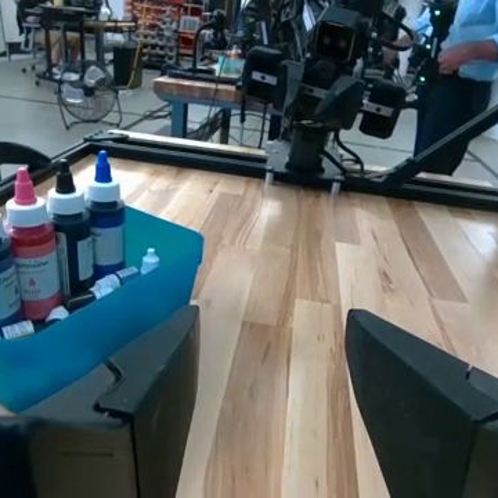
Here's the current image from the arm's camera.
Along the direction of approach, how far does the blue-tipped bottle at (x=104, y=201) lie ahead of the tips?
A: 0.28 meters B: 0.18 meters
A
Check: the blue tub at (x=21, y=368) lies to the left of the end effector?
A: Yes B: No
A
Would the gripper have to move left or right to meet the blue-tipped bottle at (x=104, y=201)?
A: left B: right
A
From the end effector's own viewpoint, up or down to point at the blue tub at (x=21, y=368)?
A: down B: up
A
What is the remaining forward travel for the fingers to reach the blue tub at (x=21, y=368)?
A: 0.12 meters B: 0.08 meters
A
